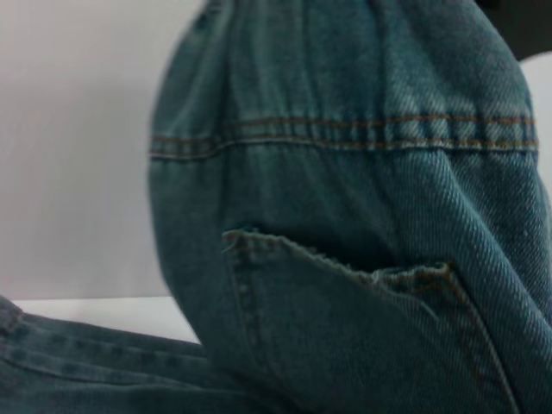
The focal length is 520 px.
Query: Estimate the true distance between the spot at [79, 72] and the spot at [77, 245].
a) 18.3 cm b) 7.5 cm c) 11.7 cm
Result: c
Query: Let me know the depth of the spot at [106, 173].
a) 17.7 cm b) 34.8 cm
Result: b
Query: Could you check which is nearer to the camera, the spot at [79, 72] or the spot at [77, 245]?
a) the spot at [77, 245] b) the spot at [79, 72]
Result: b
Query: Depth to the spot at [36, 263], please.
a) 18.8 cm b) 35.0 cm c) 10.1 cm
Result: b
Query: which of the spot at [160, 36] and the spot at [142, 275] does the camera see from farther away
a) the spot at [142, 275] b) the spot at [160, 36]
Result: a
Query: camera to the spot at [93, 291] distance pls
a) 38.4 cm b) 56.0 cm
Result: a
